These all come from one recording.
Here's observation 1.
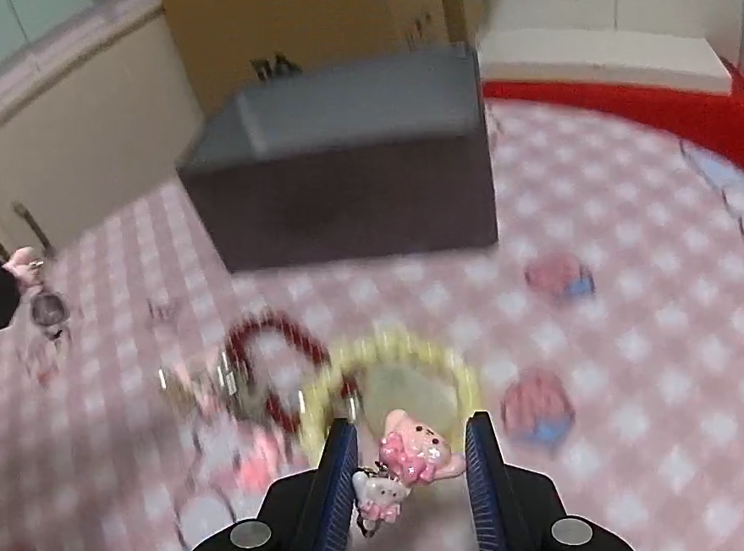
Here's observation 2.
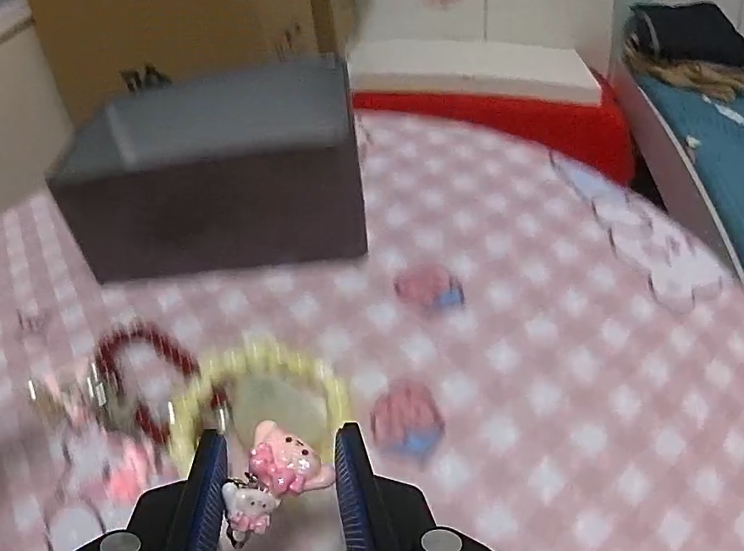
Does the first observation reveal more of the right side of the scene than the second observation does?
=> No
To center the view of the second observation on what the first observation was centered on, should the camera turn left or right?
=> Left
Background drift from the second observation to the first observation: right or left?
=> Right
